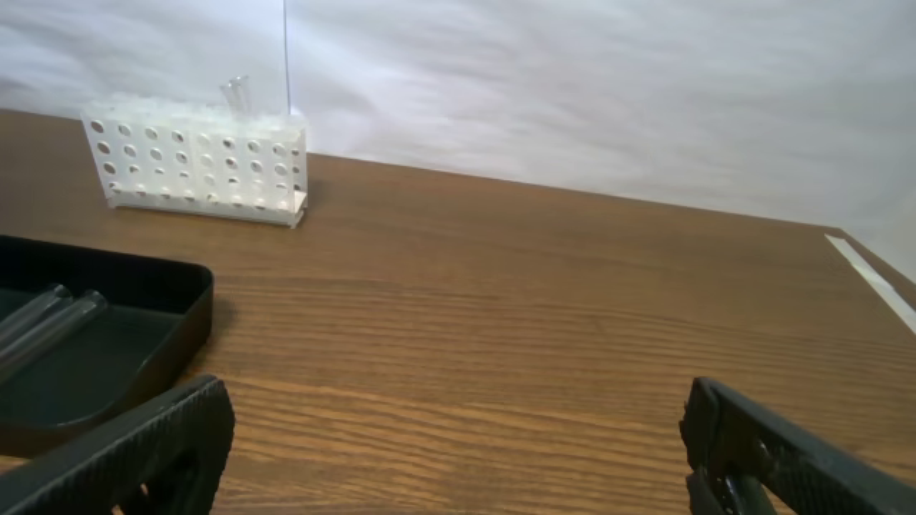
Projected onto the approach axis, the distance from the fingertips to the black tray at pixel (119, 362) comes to 13 cm.
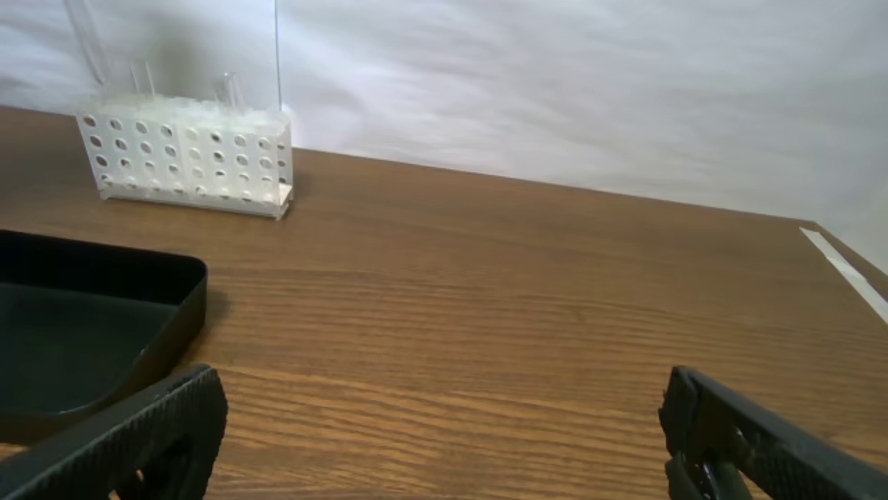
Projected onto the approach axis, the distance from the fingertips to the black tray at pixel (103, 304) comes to 17 cm.
